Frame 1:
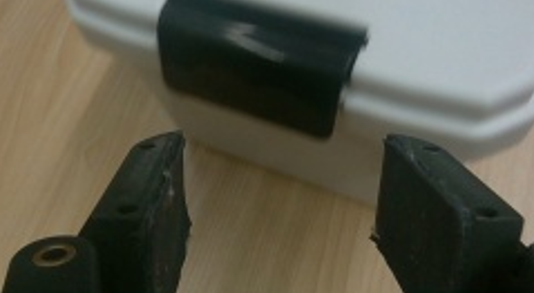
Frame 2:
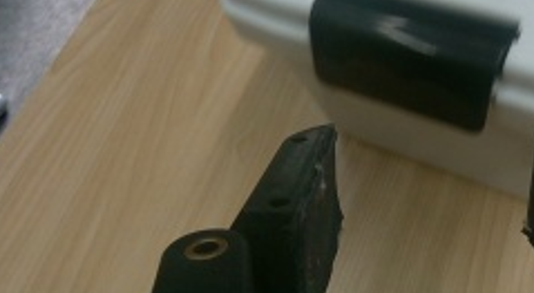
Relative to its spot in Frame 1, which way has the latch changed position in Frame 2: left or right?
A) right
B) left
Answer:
A) right
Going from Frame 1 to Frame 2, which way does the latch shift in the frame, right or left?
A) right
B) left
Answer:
A) right
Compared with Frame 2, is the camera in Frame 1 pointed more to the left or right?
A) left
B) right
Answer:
B) right
